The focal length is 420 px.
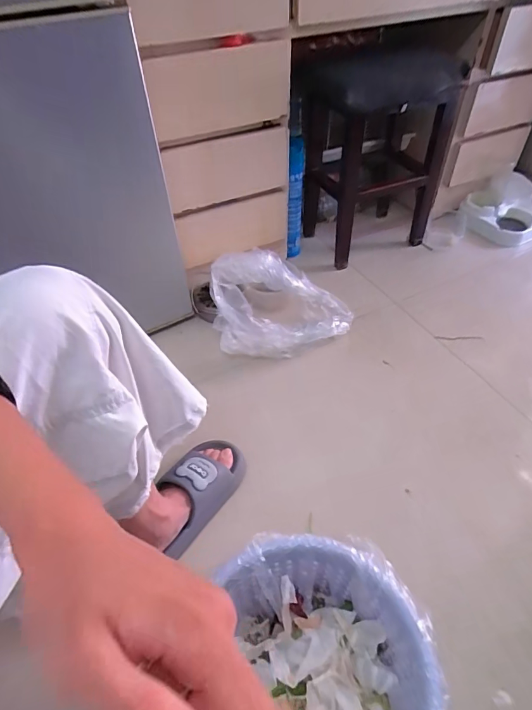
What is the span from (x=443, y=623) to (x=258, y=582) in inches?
15.15

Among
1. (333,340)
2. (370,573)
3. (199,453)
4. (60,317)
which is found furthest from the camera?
(333,340)

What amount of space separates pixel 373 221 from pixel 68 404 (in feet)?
4.35

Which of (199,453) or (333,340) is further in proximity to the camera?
(333,340)

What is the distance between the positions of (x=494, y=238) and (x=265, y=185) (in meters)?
0.79

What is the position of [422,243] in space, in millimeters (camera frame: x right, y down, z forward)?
(498, -354, 1327)

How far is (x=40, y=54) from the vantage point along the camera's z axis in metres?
0.66

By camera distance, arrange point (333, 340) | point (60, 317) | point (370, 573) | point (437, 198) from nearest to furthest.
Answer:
point (60, 317) → point (370, 573) → point (333, 340) → point (437, 198)

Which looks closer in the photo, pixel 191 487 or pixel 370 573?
pixel 370 573

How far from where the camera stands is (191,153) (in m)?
0.88

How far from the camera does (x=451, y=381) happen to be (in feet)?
3.17

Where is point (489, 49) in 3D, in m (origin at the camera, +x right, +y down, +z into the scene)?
(0.564, -0.769, 1.048)

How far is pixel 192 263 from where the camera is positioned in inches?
42.67

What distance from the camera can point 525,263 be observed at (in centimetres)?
126.0

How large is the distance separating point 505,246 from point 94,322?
133.6cm

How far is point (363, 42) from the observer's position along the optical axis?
0.99 meters

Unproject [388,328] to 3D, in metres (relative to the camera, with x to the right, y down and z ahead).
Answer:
(0.323, -0.071, 1.096)

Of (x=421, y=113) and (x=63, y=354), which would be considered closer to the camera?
(x=63, y=354)

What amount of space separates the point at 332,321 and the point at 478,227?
71.1cm

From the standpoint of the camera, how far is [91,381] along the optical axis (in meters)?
0.36

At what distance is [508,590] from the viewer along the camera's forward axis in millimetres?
691

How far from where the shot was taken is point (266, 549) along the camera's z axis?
483 mm

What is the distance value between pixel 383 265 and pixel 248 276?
0.50 metres
